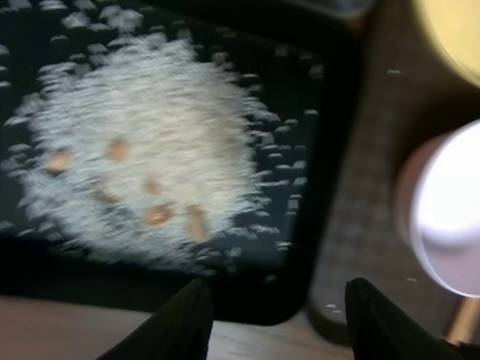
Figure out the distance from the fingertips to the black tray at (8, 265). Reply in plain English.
I estimate 19.2 centimetres.
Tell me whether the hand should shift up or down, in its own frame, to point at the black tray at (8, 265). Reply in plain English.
You'd move down.
